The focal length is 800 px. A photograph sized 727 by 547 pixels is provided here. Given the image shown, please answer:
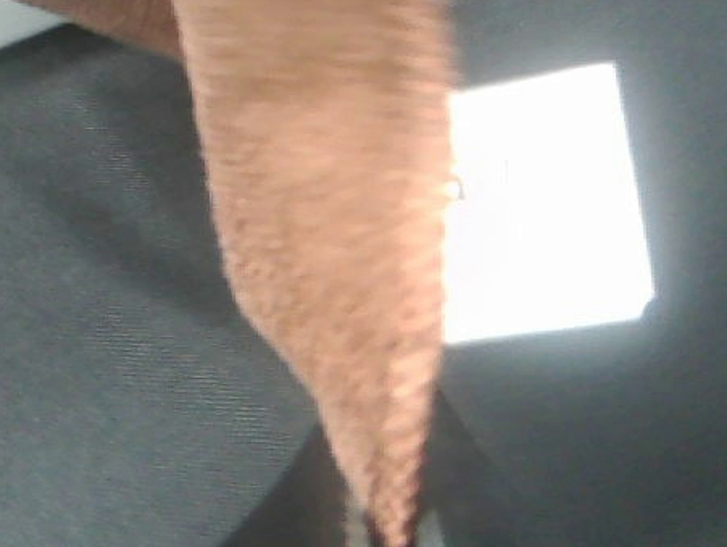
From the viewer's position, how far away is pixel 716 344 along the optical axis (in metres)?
0.269

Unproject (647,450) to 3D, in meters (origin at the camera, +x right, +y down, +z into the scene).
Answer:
(0.089, 0.055, 0.256)

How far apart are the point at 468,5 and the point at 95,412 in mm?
213

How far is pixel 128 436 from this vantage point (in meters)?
0.262

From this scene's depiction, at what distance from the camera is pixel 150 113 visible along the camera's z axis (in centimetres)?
31.4

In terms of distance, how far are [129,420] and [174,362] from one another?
2.2 centimetres

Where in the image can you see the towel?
(334, 234)

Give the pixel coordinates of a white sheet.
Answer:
(544,202)

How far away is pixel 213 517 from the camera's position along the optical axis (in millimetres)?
251

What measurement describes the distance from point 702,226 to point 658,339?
4.7cm

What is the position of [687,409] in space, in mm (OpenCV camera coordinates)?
(104, 43, 261)

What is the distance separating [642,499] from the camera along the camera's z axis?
0.251m

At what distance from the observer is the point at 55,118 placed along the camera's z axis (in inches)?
12.38

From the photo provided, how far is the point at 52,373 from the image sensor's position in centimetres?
27.2

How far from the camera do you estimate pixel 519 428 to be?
0.853ft

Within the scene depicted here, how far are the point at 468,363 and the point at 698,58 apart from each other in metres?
0.159
